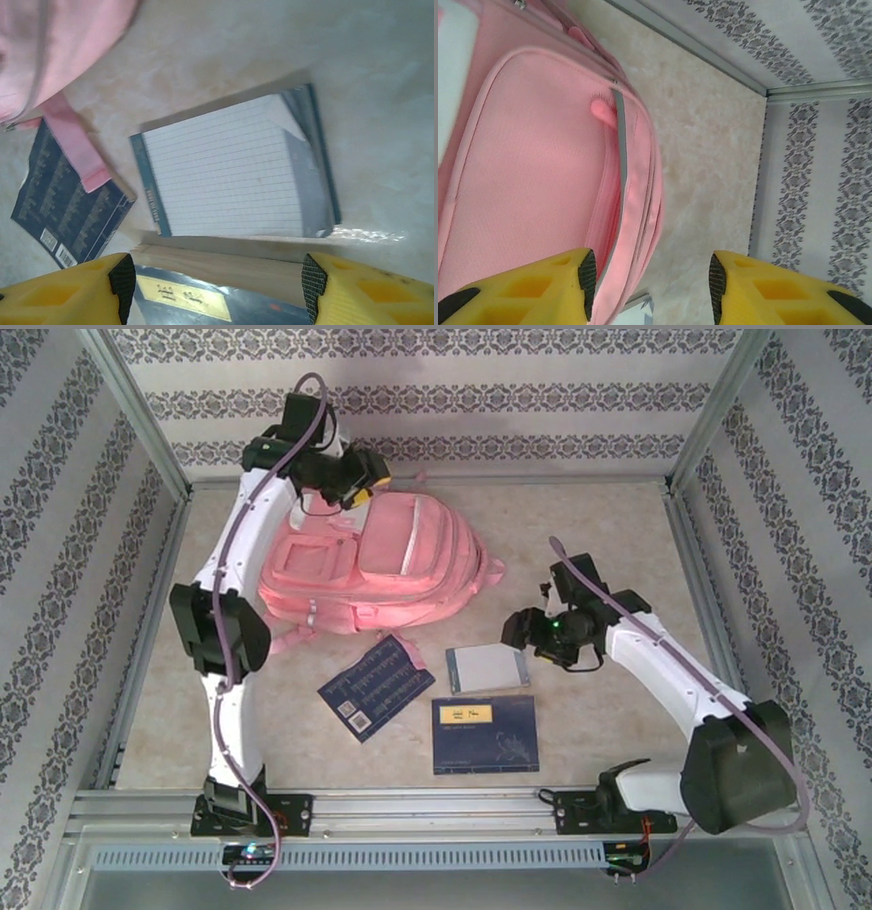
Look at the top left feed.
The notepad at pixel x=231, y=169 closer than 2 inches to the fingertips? No.
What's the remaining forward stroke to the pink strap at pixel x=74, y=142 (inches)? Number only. 7.0
